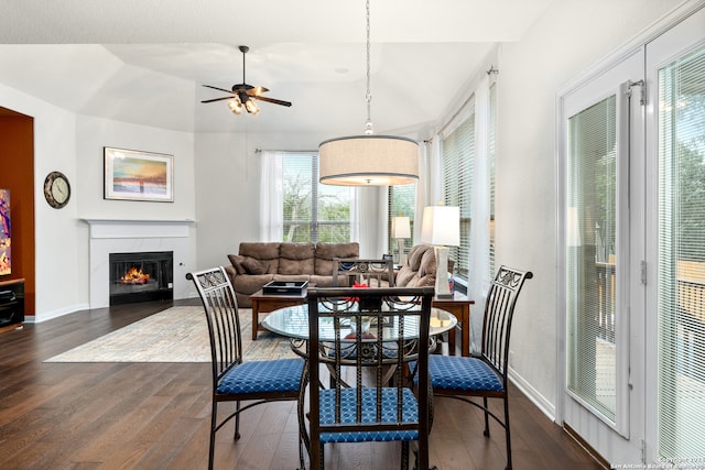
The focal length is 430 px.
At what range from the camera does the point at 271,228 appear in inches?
297

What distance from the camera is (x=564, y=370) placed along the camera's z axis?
8.23 ft

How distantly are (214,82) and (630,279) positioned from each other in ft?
20.1

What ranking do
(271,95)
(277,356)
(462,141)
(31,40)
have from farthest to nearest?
(271,95) > (462,141) > (277,356) > (31,40)

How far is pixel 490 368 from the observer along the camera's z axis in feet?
7.32

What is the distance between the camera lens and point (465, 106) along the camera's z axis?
481 cm

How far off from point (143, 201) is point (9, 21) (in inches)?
170

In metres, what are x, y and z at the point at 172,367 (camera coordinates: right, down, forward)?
(-1.54, 1.13, 3.65)

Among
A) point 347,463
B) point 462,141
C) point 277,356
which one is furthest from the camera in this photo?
point 462,141

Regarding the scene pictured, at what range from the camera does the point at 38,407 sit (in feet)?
9.19

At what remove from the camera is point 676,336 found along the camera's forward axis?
1676mm

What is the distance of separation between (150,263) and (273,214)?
2.16 metres

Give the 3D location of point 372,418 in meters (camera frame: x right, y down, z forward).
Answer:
(0.08, 0.69, 1.61)

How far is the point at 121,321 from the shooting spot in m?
5.38

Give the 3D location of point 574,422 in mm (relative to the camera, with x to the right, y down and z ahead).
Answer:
(1253, 1057, 2410)

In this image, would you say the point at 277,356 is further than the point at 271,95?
No

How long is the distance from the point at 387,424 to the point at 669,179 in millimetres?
1474

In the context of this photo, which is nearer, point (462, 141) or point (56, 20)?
point (56, 20)

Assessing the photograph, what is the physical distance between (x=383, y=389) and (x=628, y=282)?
121 centimetres

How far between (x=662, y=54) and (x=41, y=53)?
19.0 ft

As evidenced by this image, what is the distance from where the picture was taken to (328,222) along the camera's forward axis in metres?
7.66

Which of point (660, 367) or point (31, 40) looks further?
point (31, 40)

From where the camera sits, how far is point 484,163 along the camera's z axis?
12.8ft
